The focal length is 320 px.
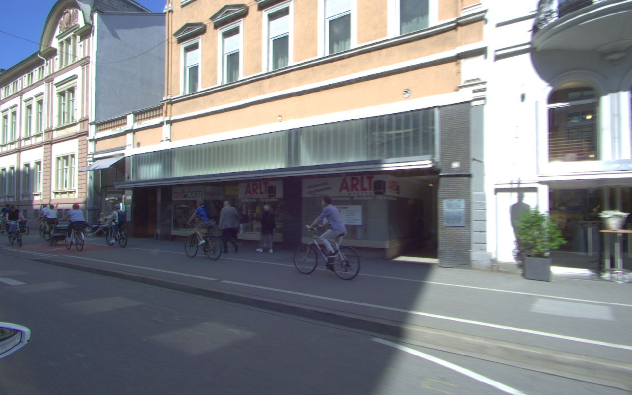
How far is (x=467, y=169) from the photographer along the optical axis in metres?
8.59

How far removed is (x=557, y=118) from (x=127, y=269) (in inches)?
588

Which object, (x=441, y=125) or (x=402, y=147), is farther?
(x=402, y=147)

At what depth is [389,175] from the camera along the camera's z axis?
985 cm

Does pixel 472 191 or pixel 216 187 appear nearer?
pixel 472 191

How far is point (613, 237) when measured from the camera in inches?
351

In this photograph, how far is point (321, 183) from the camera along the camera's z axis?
11.0m

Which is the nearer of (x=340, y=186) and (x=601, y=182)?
(x=601, y=182)

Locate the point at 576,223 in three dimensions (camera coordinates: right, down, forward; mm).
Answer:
(9101, 659, 11314)

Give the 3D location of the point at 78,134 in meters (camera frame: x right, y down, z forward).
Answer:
(-14.94, -4.16, 20.32)

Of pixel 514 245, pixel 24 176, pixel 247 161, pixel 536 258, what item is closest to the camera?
pixel 536 258

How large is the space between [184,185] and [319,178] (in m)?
6.81

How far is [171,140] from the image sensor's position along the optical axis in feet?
50.6

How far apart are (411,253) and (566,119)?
7.31m

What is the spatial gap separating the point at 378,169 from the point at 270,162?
18.3 ft

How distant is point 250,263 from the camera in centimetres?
923

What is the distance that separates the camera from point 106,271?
827 cm

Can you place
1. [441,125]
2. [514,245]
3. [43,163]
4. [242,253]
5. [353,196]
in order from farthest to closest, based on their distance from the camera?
[43,163] > [242,253] > [353,196] > [441,125] > [514,245]

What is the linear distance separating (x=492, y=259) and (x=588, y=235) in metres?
3.46

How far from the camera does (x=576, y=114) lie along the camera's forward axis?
1158cm

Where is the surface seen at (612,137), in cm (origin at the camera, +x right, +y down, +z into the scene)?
(658, -142, 718)

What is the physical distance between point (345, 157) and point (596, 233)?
7649 mm

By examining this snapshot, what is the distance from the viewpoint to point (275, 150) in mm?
12047
